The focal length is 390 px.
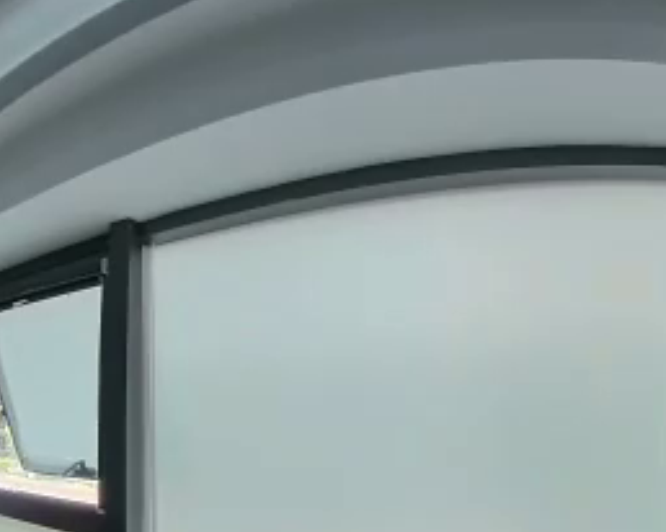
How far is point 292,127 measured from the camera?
0.829m

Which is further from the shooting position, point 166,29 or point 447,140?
point 447,140

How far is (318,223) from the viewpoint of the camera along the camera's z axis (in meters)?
1.056

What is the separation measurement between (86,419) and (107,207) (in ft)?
2.431

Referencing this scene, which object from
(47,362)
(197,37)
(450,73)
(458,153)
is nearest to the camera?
(450,73)

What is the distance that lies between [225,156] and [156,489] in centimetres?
86.4

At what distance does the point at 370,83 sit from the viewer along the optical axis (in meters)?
0.751

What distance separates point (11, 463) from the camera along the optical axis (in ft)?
3.532

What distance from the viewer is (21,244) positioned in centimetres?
98.6

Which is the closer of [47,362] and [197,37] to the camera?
[197,37]

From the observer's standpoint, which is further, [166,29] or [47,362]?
[47,362]

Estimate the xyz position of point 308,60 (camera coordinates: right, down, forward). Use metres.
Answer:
(-0.025, -0.395, 0.778)

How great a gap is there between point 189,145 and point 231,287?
1.256 feet

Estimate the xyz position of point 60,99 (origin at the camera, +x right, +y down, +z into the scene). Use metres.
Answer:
(-0.638, -0.480, 0.850)

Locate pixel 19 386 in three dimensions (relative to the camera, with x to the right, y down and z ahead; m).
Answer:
(-1.207, 0.424, 1.140)

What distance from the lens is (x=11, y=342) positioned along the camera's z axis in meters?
1.179

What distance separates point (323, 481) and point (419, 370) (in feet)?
1.095

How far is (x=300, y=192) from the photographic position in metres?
1.012

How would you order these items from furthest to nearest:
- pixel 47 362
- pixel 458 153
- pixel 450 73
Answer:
pixel 47 362
pixel 458 153
pixel 450 73

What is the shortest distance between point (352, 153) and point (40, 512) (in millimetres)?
1325

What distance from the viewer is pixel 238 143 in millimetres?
843

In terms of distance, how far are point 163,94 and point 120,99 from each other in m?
0.127

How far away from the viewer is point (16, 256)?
105.2 cm
